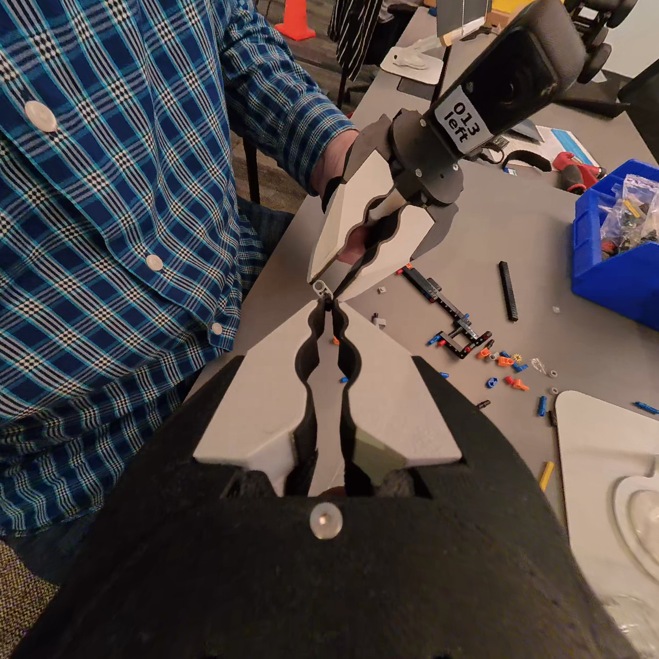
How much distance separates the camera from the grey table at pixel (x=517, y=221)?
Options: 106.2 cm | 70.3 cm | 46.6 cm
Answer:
46.6 cm
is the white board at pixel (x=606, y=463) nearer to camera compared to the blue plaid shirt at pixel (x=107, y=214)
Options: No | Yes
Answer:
No
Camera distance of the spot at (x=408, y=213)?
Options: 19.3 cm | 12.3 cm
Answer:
19.3 cm
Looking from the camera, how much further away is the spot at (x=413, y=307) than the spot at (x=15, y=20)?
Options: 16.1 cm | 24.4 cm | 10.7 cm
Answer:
24.4 cm
